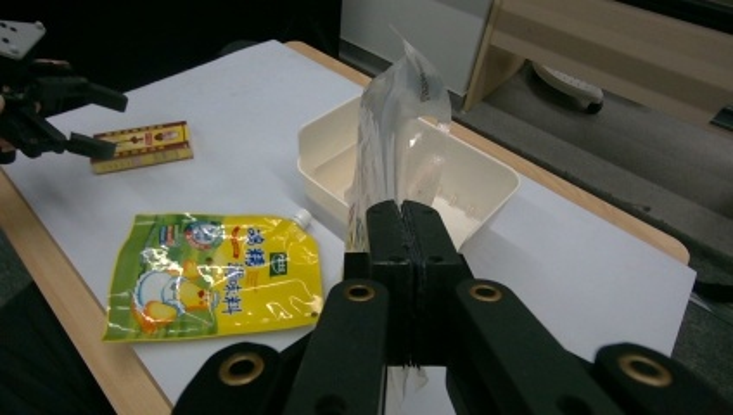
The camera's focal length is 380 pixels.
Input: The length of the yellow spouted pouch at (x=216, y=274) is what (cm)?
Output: 20 centimetres
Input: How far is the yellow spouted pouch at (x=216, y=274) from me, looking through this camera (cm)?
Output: 39 centimetres
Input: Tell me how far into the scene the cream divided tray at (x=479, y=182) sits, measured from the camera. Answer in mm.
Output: 448 millimetres
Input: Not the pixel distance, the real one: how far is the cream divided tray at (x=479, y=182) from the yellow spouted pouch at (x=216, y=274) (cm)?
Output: 31 centimetres
